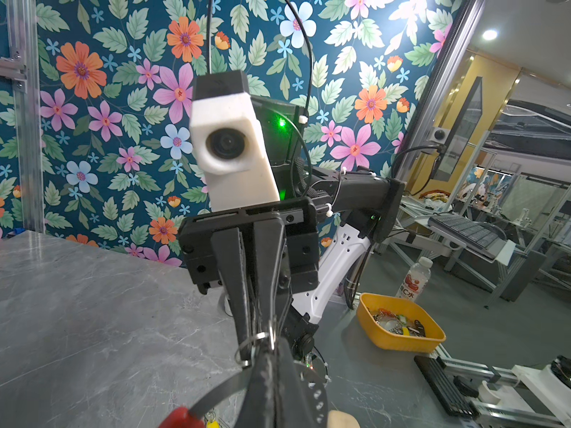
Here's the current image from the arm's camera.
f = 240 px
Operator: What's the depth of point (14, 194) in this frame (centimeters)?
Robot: About 63.0 cm.
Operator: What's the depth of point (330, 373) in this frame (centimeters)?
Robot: About 55.9 cm.
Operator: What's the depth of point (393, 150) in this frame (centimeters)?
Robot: About 71.7 cm.
